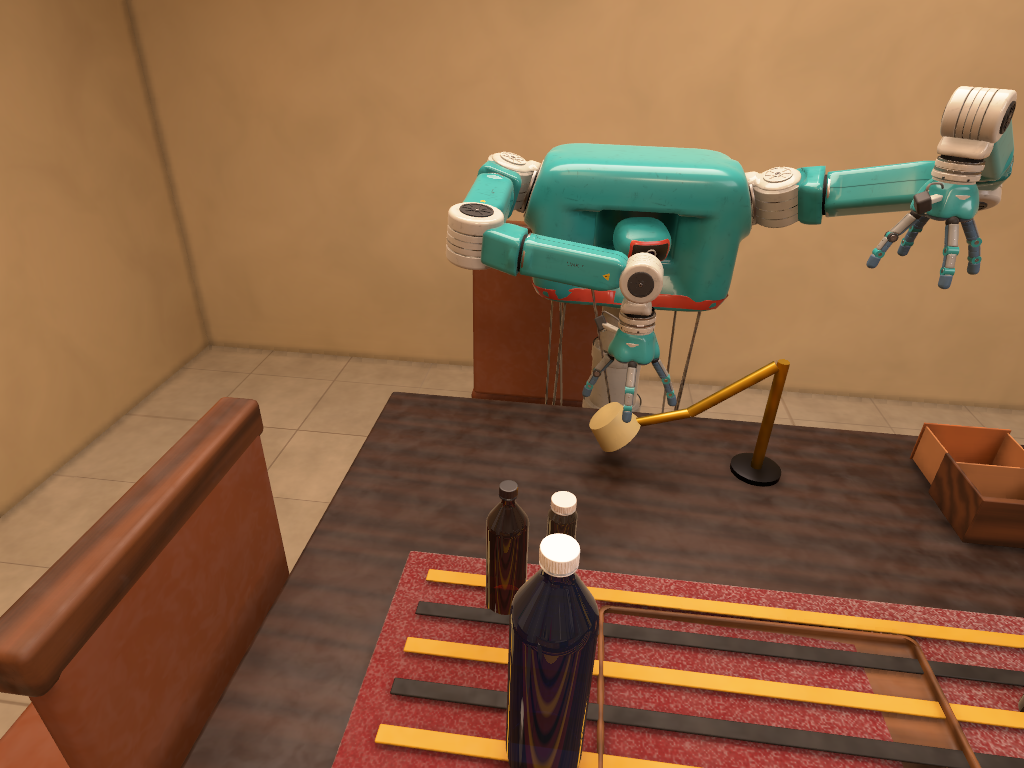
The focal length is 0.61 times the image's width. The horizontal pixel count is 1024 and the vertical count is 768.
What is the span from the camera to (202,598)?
81.5cm

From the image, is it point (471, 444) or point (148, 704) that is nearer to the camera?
point (148, 704)

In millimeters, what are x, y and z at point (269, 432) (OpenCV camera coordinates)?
(-1007, 201, 2636)

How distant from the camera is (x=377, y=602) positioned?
90.5cm

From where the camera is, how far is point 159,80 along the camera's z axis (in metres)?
2.67

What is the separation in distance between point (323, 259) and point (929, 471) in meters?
2.57

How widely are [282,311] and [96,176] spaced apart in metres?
0.95

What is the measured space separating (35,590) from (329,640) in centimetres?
35.2

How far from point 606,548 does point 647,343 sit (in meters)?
0.34

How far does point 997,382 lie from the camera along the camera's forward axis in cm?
287.4

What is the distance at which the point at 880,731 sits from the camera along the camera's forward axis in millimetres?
746

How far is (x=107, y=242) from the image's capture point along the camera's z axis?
2.55 metres

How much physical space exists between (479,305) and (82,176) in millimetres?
1717

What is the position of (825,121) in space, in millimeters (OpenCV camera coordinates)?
(1205, -1009, 2441)

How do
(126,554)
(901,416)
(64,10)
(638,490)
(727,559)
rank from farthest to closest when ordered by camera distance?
(901,416) → (64,10) → (638,490) → (727,559) → (126,554)

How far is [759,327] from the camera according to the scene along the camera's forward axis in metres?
2.88

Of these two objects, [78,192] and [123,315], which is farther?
[123,315]

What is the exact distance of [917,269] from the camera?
8.767 feet

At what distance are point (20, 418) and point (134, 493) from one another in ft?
6.40

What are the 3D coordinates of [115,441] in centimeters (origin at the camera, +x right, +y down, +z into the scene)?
(-159.7, 23.2, 255.7)

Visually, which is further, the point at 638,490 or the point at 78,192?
the point at 78,192

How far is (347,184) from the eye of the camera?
9.169 ft

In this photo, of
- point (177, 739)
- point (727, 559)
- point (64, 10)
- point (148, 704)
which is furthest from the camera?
point (64, 10)
